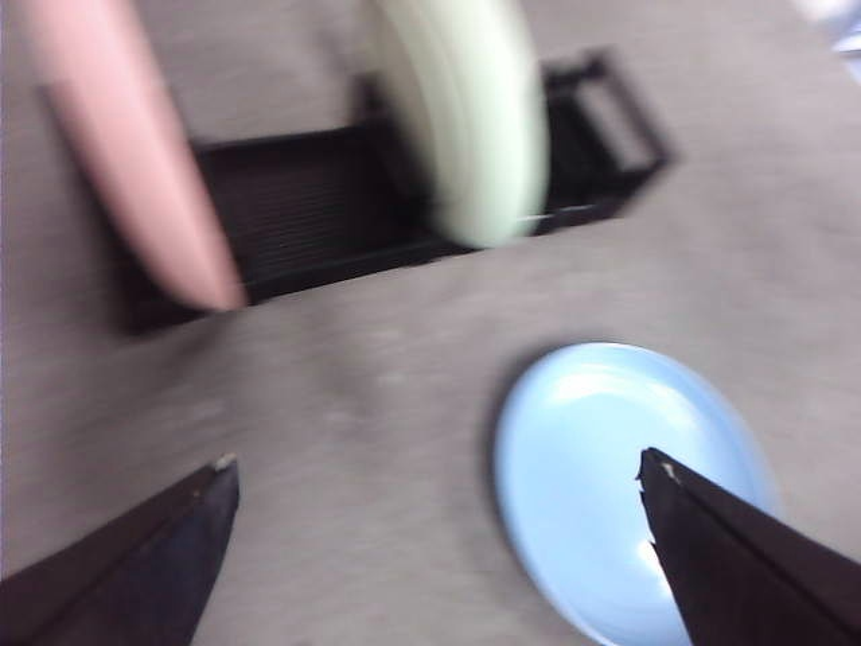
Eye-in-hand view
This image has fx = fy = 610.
fingertip-to-plate seen at 593,404 distance: 33 cm
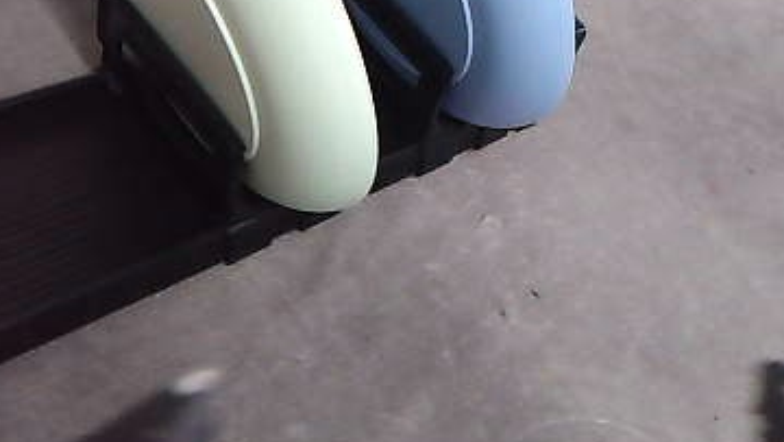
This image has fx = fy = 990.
fingertip-to-black rack seen at 18,218 distance: 37 cm
